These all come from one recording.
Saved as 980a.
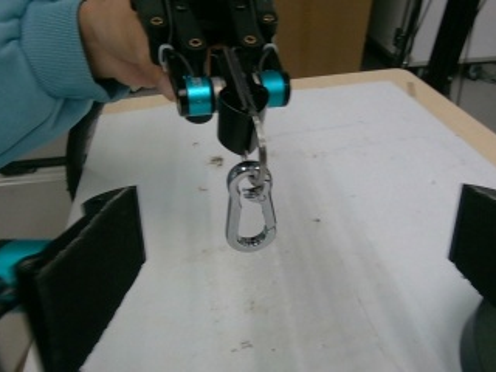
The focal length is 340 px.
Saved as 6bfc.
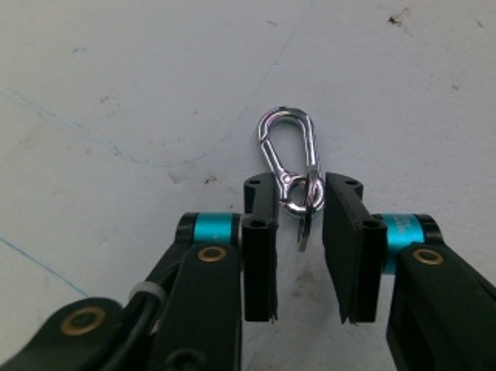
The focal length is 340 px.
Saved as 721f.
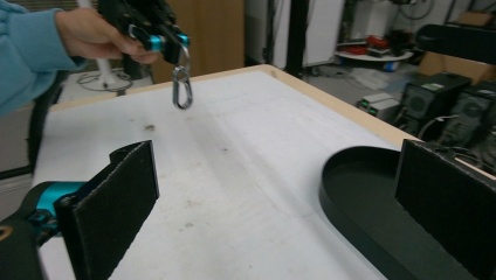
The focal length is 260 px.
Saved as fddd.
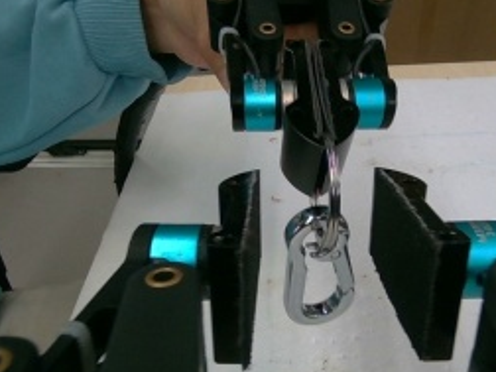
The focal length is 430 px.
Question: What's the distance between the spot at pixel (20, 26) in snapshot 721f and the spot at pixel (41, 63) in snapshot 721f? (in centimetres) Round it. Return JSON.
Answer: {"answer_cm": 4}

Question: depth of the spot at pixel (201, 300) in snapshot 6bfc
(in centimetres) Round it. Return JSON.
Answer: {"answer_cm": 6}

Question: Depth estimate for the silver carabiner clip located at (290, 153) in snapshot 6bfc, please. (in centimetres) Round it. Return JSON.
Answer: {"answer_cm": 14}

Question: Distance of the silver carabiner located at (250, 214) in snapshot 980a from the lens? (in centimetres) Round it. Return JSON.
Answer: {"answer_cm": 36}

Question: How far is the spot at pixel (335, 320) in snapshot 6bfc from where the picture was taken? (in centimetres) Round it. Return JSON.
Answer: {"answer_cm": 12}

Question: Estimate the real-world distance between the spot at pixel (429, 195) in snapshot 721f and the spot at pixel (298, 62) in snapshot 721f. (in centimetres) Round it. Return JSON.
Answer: {"answer_cm": 152}

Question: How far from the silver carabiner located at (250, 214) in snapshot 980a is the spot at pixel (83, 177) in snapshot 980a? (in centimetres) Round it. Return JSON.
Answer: {"answer_cm": 22}

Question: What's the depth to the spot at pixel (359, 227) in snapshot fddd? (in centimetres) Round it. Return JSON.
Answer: {"answer_cm": 35}

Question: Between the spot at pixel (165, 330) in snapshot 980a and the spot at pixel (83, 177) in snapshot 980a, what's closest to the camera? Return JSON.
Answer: {"answer": "spot at pixel (165, 330) in snapshot 980a"}

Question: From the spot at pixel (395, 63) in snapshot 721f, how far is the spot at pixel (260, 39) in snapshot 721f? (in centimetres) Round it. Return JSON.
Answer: {"answer_cm": 143}

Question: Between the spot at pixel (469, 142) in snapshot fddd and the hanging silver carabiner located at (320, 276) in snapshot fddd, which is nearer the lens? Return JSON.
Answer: {"answer": "hanging silver carabiner located at (320, 276) in snapshot fddd"}

